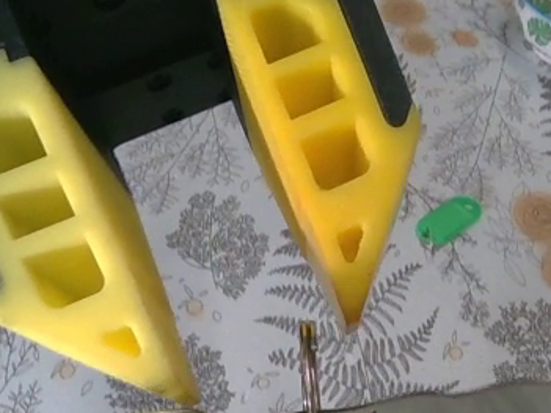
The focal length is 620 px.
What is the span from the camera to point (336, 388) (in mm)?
312

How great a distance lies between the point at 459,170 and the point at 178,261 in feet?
0.63

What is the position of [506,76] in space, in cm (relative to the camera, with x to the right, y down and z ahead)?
(17.6, -9.9, 46.0)

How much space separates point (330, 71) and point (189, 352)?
0.793 ft

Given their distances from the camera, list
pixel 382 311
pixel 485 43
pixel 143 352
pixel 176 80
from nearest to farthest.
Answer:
pixel 143 352 → pixel 176 80 → pixel 382 311 → pixel 485 43

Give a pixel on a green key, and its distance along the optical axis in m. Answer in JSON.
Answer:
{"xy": [448, 220], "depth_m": 0.374}

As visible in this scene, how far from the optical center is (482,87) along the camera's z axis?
45.2cm

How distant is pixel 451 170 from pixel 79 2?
1.047 ft

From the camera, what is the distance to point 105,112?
0.15m

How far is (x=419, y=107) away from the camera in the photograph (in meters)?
0.44

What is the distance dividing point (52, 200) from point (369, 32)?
62mm

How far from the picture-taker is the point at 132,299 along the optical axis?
0.10 m

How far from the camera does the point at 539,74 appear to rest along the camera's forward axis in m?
0.46

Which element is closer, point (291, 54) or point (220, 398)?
point (291, 54)

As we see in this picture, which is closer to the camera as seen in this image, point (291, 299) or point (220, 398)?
point (220, 398)

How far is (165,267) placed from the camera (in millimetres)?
352

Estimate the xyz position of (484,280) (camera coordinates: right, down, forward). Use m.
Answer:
(0.123, 0.043, 0.353)

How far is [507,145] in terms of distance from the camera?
0.42m
